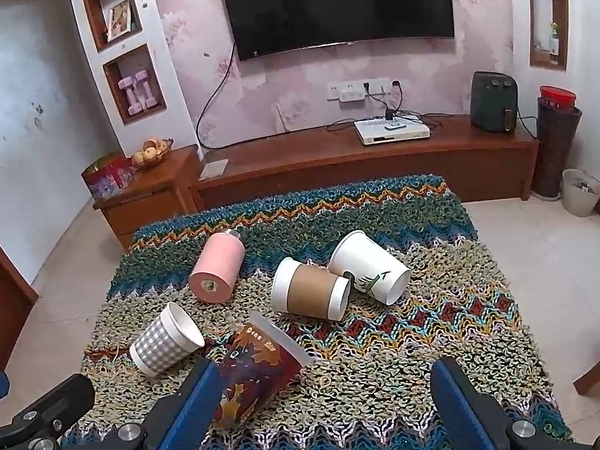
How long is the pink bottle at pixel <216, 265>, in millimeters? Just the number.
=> 112
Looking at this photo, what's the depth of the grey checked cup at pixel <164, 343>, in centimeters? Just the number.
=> 35.8
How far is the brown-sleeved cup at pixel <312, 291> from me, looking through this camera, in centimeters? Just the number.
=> 38.2
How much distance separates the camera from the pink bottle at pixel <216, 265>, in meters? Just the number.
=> 0.437
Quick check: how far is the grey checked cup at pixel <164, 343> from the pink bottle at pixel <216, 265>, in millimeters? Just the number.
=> 131
